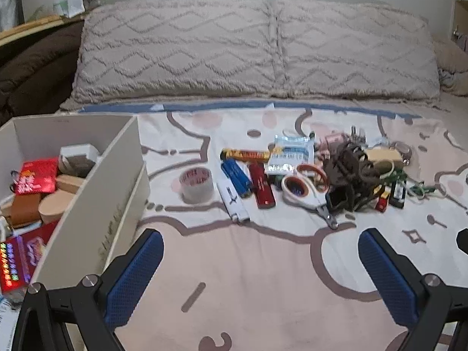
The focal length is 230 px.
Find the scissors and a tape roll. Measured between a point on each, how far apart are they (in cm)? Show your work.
Scissors: pixel (300, 192), depth ≈ 29.7 cm
Tape roll: pixel (196, 187), depth ≈ 28.1 cm
Offset across the image ≈ 13.0 cm
Depth offset = 29.7 - 28.1 = 1.6 cm
Straight-line distance = √(offset across the image² + depth offset²) = √(13.0² + 1.6²) = 13.1 cm
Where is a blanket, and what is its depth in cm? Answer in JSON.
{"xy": [272, 305], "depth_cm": 18.2}
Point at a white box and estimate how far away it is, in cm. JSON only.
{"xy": [95, 229], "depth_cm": 15.3}
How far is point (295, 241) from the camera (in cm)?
24.1
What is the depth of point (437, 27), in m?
0.942
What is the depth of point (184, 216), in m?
0.269
